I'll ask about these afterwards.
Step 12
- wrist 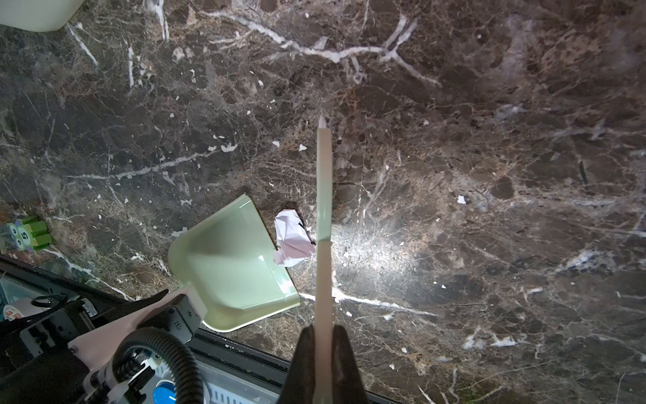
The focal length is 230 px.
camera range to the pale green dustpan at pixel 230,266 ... 286 mm
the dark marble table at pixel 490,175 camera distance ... 183 mm
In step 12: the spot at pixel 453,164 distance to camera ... 188 mm
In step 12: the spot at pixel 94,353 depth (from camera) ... 182 mm
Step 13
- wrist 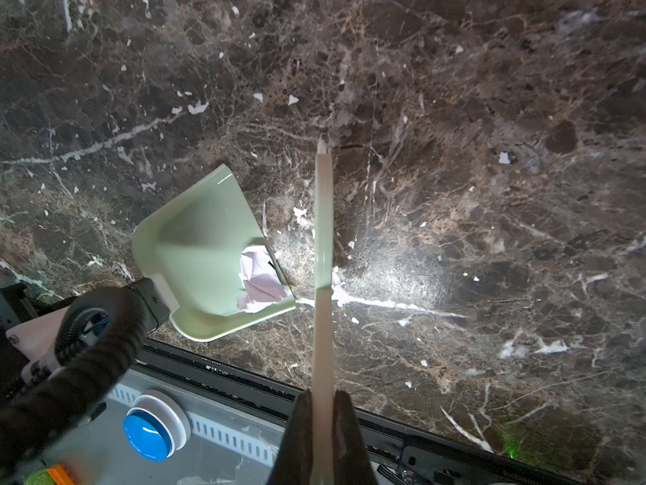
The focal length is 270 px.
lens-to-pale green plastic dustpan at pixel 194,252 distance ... 273 mm
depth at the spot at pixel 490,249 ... 194 mm
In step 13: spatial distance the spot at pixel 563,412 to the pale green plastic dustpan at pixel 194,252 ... 342 mm
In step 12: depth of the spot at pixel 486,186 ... 185 mm
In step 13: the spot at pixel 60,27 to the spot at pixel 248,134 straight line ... 202 mm
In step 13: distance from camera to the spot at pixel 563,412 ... 209 mm
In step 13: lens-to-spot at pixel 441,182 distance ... 191 mm
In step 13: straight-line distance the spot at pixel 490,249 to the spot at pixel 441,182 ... 56 mm
